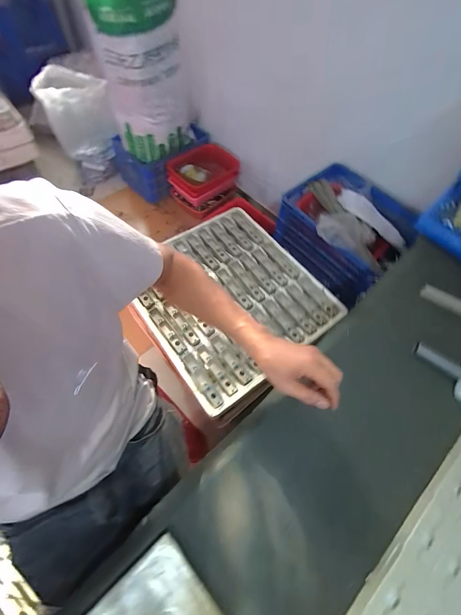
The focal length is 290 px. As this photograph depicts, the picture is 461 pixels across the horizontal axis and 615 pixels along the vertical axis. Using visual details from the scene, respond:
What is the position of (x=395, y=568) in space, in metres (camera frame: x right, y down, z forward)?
(0.229, 0.362, 0.397)

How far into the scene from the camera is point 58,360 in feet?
0.883

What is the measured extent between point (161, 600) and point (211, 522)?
9.9 cm

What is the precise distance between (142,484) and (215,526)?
6.48 inches

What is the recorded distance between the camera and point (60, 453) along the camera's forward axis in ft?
1.105

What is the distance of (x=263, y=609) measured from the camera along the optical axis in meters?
0.380

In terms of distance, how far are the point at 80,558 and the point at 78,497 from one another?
3.51 inches

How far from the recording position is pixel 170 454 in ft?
1.853

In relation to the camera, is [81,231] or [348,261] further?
[348,261]

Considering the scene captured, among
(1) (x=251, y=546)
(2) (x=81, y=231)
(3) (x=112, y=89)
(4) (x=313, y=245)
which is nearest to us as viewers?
(2) (x=81, y=231)

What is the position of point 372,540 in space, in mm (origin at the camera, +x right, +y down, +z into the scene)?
(212, 348, 429)

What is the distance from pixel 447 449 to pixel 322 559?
0.883ft

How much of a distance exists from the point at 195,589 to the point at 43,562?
294 millimetres

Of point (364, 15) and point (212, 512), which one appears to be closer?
point (212, 512)

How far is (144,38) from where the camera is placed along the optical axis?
1088 mm

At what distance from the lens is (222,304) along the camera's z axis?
482 mm

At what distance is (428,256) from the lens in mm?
664

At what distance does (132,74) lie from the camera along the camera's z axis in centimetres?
118.1

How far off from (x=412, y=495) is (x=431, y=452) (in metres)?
0.077

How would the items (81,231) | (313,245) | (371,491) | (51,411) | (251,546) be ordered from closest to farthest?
(81,231) → (51,411) → (251,546) → (371,491) → (313,245)

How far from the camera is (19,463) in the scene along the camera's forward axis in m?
0.272

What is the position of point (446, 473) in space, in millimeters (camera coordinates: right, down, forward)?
(346, 265, 458)

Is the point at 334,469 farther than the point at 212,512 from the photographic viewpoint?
Yes
